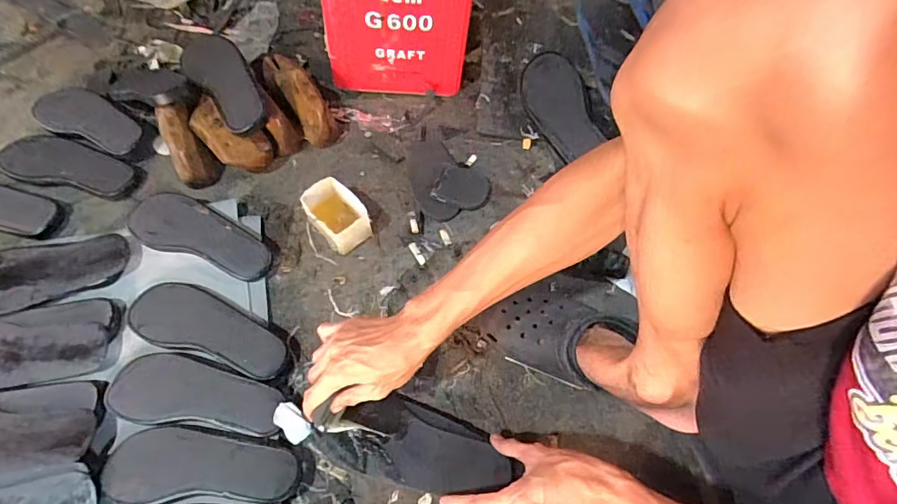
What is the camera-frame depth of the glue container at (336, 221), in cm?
70.2
